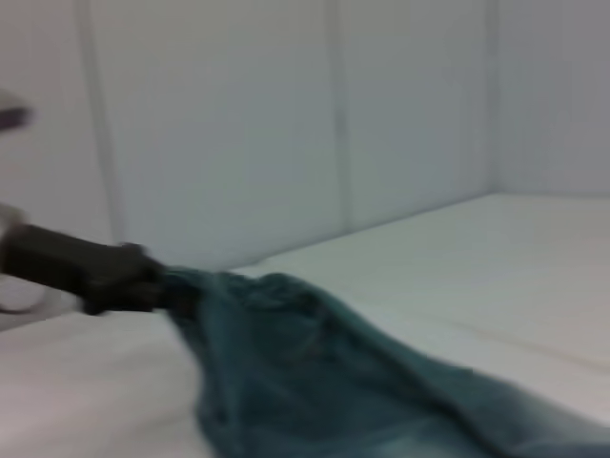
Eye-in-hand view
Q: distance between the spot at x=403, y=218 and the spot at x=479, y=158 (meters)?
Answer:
About 0.208 meters
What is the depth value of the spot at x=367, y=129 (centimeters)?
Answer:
About 97.2 centimeters
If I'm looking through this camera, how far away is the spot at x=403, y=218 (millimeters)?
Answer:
About 1064 millimeters
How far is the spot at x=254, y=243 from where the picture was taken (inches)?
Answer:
About 35.4 inches
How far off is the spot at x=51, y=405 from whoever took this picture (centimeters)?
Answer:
About 50.5 centimeters
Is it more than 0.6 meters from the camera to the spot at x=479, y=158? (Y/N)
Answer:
Y
